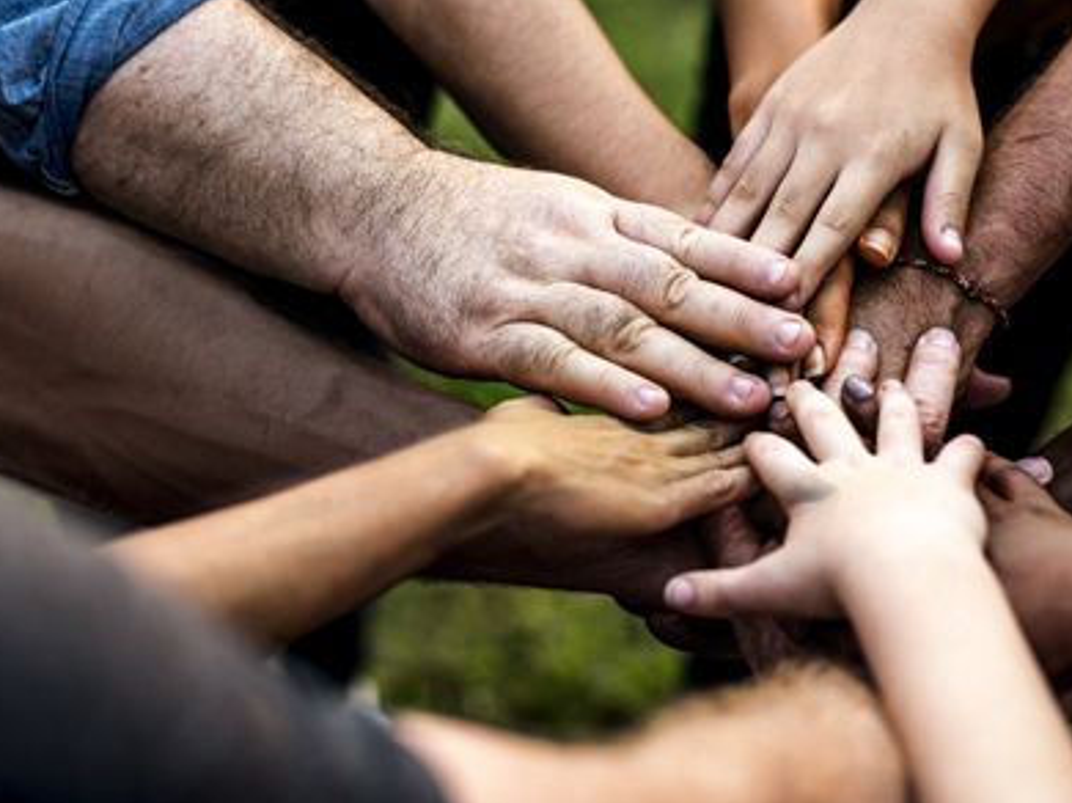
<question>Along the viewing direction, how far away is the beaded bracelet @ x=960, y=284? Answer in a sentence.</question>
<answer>The beaded bracelet @ x=960, y=284 is at a depth of 73.0 centimetres.</answer>
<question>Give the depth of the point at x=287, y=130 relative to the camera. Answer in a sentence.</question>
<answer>The point at x=287, y=130 sits 69.9 centimetres from the camera.</answer>
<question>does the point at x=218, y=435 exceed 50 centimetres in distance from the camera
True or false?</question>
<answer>True</answer>
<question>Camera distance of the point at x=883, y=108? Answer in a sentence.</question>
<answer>Measured from the camera, the point at x=883, y=108 is 73.1 centimetres away.</answer>
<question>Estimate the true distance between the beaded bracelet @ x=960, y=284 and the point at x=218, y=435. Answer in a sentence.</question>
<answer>The 3D distance between the beaded bracelet @ x=960, y=284 and the point at x=218, y=435 comes to 31.7 centimetres.</answer>
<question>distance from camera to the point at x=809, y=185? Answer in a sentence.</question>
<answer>The distance from the camera to the point at x=809, y=185 comes out to 71.9 centimetres.</answer>
